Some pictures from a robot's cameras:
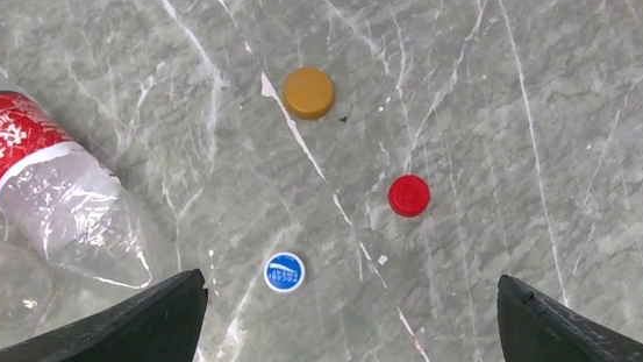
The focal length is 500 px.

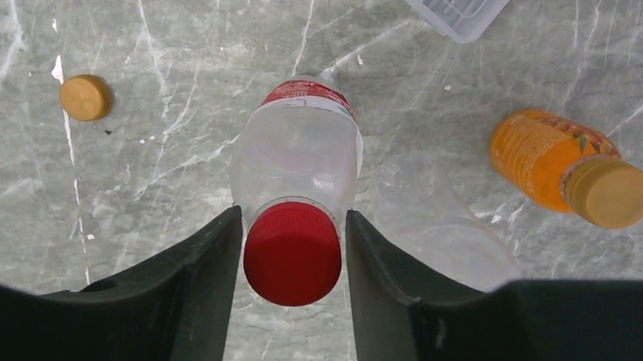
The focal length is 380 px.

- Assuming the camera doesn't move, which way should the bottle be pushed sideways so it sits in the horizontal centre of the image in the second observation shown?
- left
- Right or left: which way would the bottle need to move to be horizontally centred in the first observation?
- right
